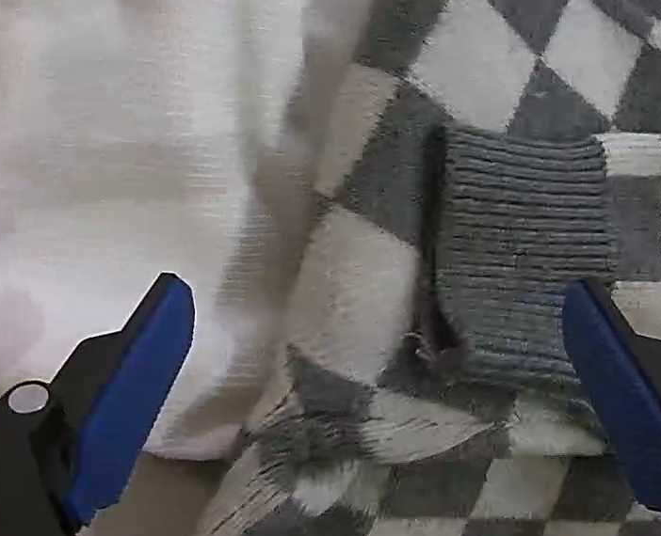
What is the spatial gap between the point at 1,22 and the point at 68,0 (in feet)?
0.09

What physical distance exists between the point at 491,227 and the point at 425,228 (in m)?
0.02

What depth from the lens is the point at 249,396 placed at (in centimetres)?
18.7

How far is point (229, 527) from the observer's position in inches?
6.83

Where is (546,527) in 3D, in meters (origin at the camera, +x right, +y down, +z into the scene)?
(0.081, 0.108, 0.202)

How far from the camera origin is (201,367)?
0.18 meters

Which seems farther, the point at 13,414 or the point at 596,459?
the point at 596,459

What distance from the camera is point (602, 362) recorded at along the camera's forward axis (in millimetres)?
97

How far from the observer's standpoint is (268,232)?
193mm

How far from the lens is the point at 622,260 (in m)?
0.19

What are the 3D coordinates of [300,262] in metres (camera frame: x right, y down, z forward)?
(-0.010, -0.002, 0.194)

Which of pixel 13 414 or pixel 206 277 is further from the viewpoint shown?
pixel 206 277

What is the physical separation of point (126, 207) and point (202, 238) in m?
0.03

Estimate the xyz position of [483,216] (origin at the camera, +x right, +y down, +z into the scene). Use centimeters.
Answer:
(4.9, -1.6, 18.0)

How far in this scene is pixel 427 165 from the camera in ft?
0.60

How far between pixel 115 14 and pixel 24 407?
0.16 metres

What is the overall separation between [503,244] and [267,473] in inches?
4.16

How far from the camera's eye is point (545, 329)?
178mm

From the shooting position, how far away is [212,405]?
185 mm

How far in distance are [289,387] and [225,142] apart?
0.08 metres

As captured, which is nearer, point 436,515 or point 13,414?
point 13,414
